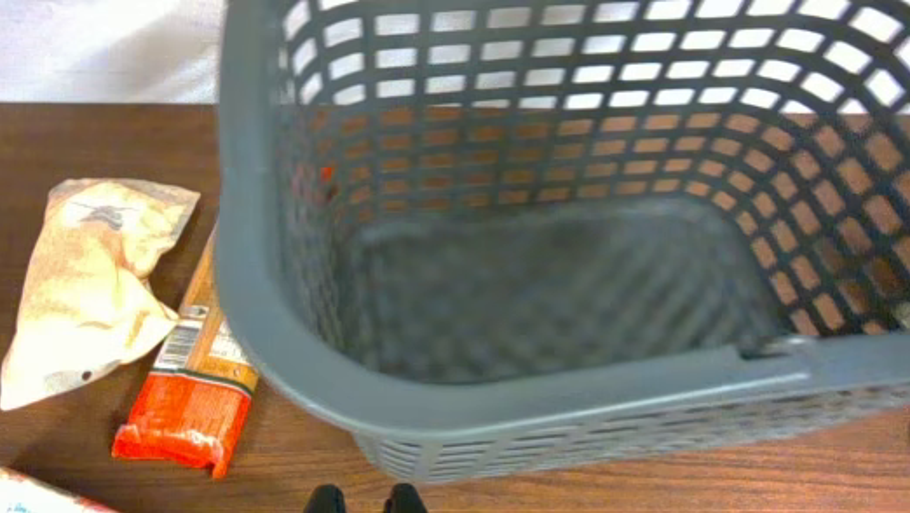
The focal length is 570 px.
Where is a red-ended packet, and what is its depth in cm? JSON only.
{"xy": [183, 426], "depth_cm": 40.9}
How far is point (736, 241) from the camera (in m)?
0.504
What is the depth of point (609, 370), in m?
0.170
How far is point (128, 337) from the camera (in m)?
0.447
